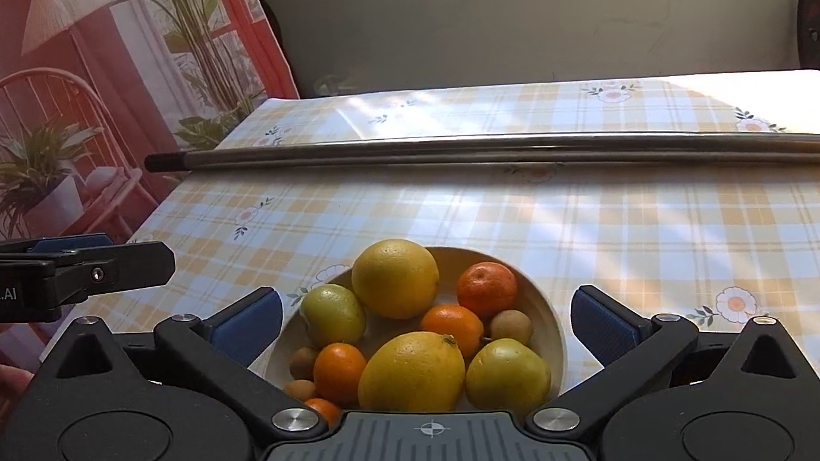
Input: i wonder if the lemon at pixel x=395, y=275 is wider than 0.045m
Return JSON.
Output: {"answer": true}
Input: Work out how far the lemon at pixel x=395, y=275 is from the camera's viewpoint. In meters, please. Return JSON.
Output: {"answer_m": 0.305}
Input: what is distance of the plate to the camera
In meters, please. Return JSON.
Output: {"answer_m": 0.263}
